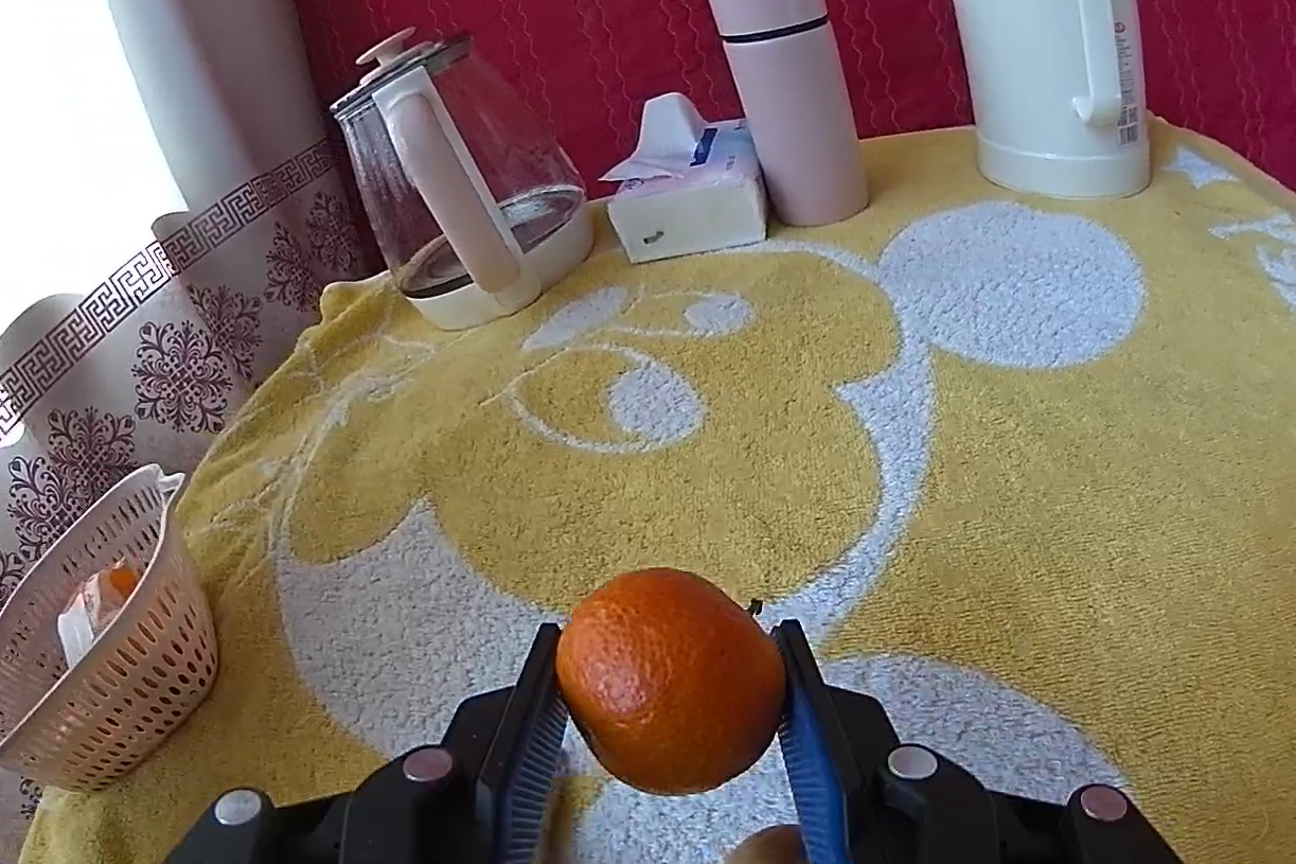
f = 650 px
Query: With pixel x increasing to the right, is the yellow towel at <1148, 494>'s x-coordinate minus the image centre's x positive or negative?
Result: Positive.
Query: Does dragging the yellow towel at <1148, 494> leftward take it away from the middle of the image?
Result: No.
